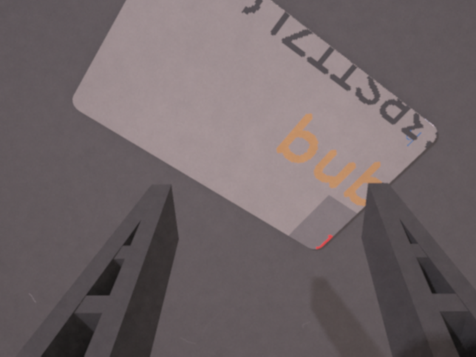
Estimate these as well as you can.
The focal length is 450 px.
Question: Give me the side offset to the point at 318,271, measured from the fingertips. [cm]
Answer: 1.7 to the right

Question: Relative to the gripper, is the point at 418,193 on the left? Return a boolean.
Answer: false

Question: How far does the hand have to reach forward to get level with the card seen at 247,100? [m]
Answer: 0.037

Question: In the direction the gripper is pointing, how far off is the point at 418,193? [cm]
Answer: 3.7

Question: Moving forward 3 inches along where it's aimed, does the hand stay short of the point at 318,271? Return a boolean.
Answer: false

